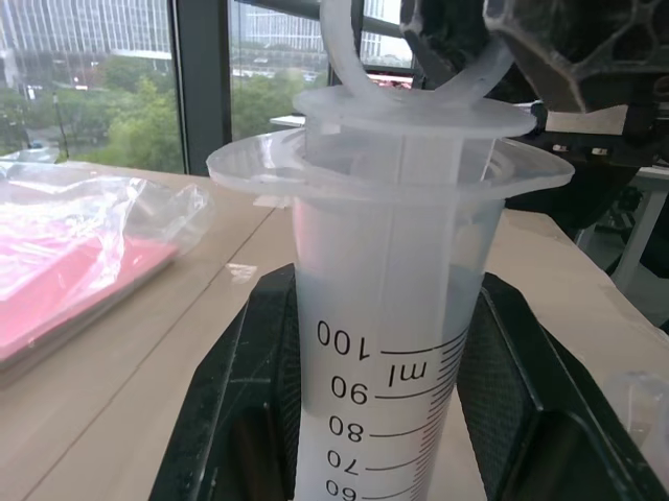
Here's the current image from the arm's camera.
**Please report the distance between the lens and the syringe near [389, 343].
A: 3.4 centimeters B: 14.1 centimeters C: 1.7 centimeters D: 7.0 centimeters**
D

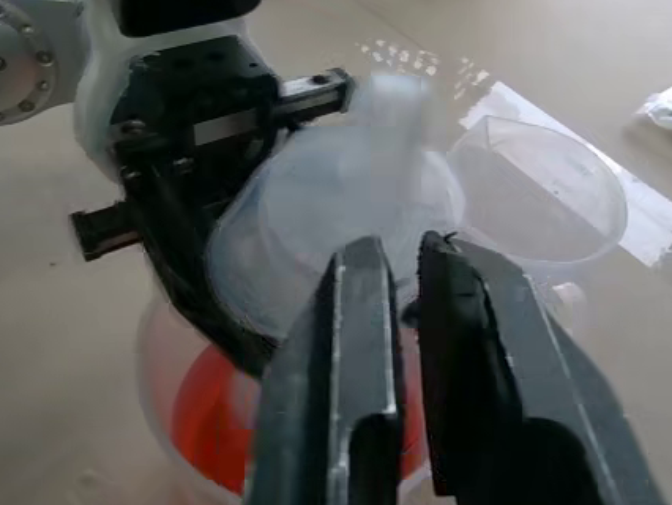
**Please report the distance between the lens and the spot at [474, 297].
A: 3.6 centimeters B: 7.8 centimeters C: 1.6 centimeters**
B

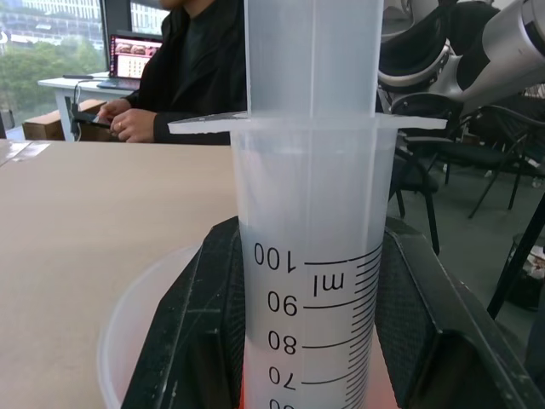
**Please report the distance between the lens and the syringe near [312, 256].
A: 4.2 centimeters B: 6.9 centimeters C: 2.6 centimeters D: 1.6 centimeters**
B

